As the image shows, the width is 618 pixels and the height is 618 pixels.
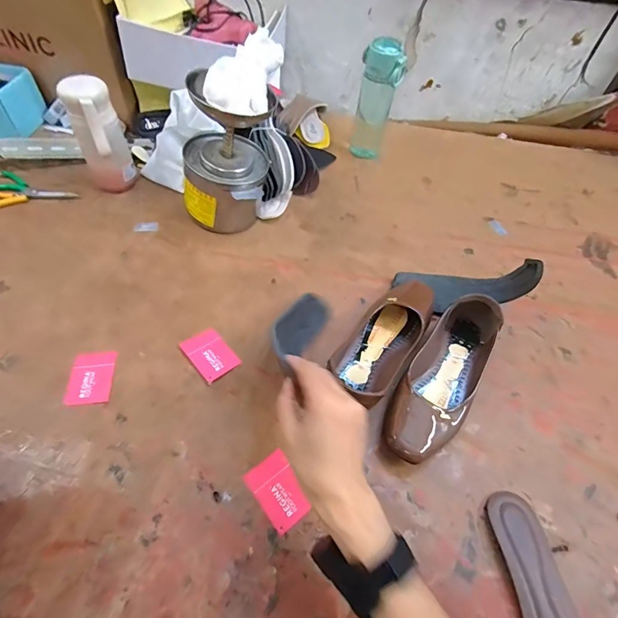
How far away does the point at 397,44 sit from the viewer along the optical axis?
67.4 centimetres

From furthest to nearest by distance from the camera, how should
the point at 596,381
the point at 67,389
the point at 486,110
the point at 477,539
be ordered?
the point at 486,110, the point at 596,381, the point at 67,389, the point at 477,539

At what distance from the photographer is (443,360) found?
517mm

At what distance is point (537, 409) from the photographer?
49.1cm

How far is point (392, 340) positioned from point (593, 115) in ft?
2.579

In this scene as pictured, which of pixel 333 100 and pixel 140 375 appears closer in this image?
pixel 140 375

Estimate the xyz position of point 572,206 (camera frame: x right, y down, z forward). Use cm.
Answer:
(57.5, -22.4, 80.2)

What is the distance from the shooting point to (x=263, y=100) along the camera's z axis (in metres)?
0.524

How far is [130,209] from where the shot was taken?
65.4cm

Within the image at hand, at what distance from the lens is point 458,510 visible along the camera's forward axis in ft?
1.362

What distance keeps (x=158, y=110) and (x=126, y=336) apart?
1.775ft

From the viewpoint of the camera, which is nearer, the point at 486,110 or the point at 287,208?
the point at 287,208

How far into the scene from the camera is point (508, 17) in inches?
30.12

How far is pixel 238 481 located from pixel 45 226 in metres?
0.540

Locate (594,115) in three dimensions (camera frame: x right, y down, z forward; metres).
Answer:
(0.655, -0.444, 0.843)

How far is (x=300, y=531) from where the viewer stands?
392mm

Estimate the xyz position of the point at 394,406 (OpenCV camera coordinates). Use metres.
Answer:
(0.107, 0.122, 0.459)

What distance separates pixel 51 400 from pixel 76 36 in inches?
26.84

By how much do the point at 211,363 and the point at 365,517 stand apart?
0.936 ft

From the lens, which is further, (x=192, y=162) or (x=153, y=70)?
(x=153, y=70)

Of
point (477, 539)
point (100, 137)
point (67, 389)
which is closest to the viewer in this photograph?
point (477, 539)

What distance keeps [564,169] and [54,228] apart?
1074mm

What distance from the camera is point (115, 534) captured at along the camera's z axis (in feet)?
1.248
